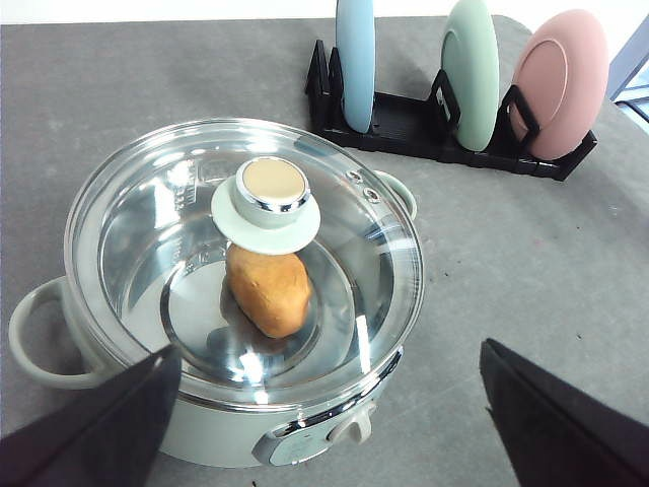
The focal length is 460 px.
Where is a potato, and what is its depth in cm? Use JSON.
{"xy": [269, 288], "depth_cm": 34.6}
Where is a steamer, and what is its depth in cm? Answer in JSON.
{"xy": [203, 406], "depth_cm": 24.9}
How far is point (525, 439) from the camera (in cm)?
10.2
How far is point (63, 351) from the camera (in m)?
0.379
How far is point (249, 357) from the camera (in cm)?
38.2
